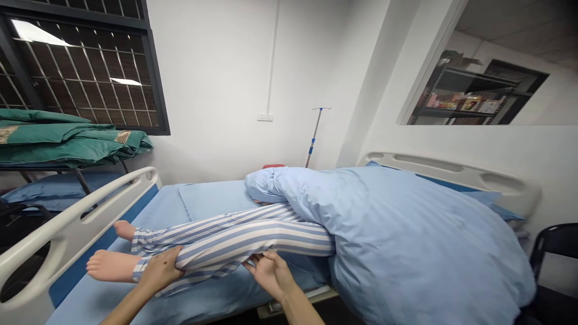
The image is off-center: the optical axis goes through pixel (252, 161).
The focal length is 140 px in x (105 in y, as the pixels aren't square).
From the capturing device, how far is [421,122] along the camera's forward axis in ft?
5.65

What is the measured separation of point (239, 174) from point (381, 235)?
1492mm

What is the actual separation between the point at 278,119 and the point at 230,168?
0.95 meters

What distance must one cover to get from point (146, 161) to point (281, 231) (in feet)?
5.32

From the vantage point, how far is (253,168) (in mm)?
1770

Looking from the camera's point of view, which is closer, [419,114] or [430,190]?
[430,190]

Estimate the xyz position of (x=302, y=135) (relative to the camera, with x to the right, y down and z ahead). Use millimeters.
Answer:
(575, -404, 1622)

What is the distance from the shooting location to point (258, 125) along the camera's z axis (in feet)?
5.17

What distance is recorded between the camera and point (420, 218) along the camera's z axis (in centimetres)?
39.8

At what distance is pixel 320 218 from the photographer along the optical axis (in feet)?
1.65

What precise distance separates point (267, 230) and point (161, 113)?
1573 millimetres

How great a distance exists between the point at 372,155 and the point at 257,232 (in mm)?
1656

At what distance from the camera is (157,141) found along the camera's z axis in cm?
141.9

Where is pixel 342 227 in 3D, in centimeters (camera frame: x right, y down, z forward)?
(25.9, 25.2, 40.6)

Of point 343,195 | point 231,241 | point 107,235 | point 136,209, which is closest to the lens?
point 231,241

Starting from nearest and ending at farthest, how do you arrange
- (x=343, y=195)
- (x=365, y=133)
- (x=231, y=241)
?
(x=231, y=241), (x=343, y=195), (x=365, y=133)

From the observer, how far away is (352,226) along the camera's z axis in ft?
1.30

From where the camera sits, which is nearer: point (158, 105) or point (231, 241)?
point (231, 241)

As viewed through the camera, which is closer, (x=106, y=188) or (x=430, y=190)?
(x=430, y=190)

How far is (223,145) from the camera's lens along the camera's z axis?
64.37 inches

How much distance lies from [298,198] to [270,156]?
1208 millimetres

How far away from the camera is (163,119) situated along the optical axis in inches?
52.92

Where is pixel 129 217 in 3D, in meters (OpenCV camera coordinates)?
(-0.618, 0.368, 0.699)
